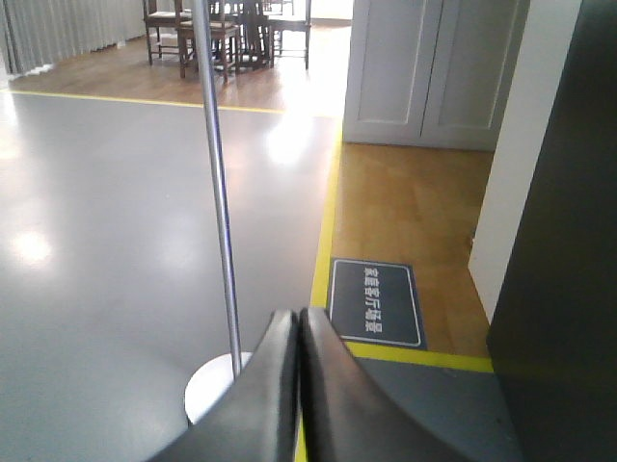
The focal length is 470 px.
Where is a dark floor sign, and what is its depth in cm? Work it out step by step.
Pixel: (373, 308)
Edge pixels: (329, 298), (418, 307)
Apparent size = sqrt((418 - 329)^2 + (307 - 298)^2) = 89 px
Physical size ≈ 30.0 cm
Distance from the camera = focal length * physical size / apparent size = 470 * 30.0 / 89 = 158.4 cm
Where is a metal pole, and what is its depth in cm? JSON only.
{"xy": [222, 201], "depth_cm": 93.7}
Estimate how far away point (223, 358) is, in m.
1.312
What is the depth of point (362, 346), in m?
1.441
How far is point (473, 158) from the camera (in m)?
2.874
